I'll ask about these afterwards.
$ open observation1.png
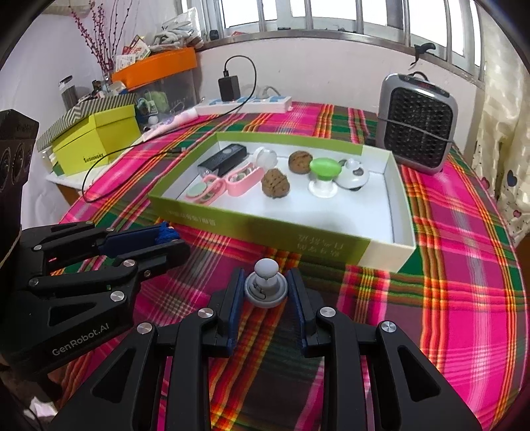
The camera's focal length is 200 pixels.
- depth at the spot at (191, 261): 6.7 inches.
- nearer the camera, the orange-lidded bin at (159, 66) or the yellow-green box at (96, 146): The yellow-green box.
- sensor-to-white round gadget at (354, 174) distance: 8.0 inches.
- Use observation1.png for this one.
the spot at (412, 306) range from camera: 4.6 inches.
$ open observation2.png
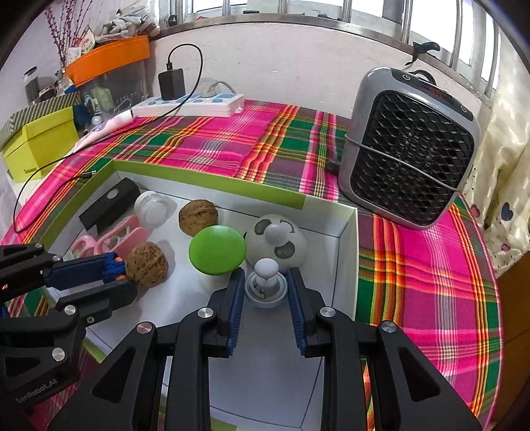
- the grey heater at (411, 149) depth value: 4.6 inches.
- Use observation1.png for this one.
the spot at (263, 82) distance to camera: 20.4 inches.
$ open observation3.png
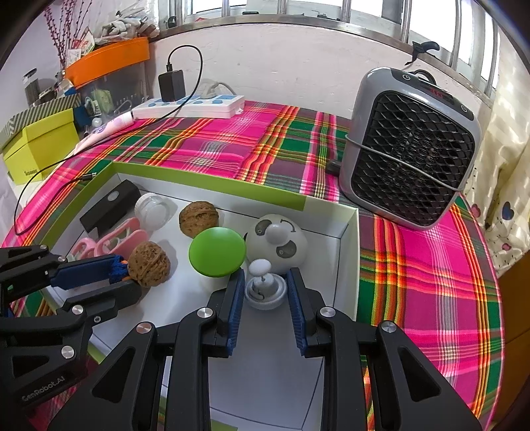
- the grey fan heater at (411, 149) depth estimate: 4.6 inches.
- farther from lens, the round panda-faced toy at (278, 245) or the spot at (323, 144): The spot at (323, 144).
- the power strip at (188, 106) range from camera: 12.3 inches.
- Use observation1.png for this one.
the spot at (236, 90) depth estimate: 17.2 inches.
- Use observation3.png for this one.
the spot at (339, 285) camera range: 4.9 inches.
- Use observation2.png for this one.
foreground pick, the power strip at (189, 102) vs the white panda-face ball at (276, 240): The white panda-face ball.
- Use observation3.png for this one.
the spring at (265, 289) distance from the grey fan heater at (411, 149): 5.6 inches.
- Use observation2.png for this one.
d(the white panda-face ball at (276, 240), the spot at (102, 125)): 16.6 inches.
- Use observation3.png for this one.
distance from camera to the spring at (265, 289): 4.2 inches.
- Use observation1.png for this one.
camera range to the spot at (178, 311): 5.4 inches.
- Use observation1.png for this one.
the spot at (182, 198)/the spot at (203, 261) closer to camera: The spot at (203, 261).
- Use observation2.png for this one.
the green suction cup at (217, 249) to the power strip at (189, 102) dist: 12.9 inches.
